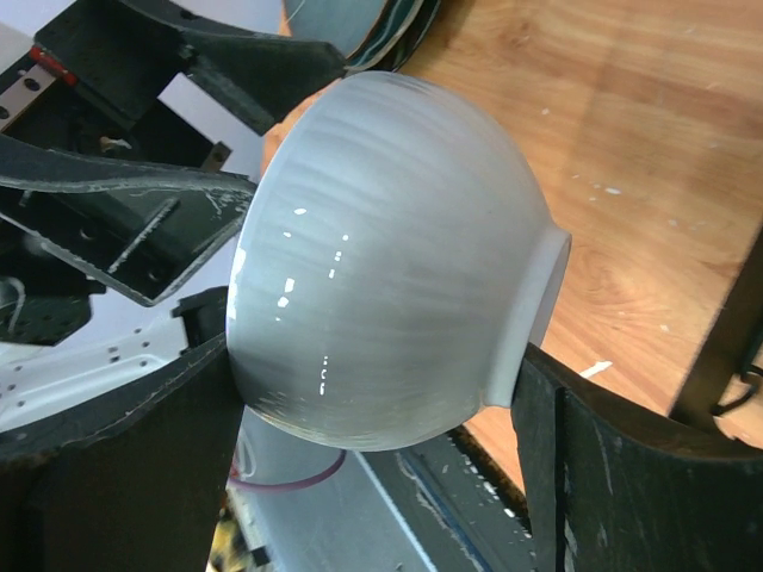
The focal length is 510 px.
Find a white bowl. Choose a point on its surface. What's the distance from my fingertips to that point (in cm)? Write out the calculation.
Where the fingertips would meet: pixel (377, 345), depth ≈ 14.9 cm
White bowl: pixel (401, 255), depth ≈ 11.2 cm
Ahead = object depth - fingertip depth = 11.2 - 14.9 = -3.7 cm
Right of the fingertips ≈ 0.7 cm
Down from the fingertips ≈ -2.4 cm
Total distance = √(ahead² + right² + down²) = √((-3.7)² + 0.7² + (-2.4)²) = 4.5 cm
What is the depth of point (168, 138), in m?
0.263
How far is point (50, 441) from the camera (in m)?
0.071
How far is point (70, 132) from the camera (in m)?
0.229
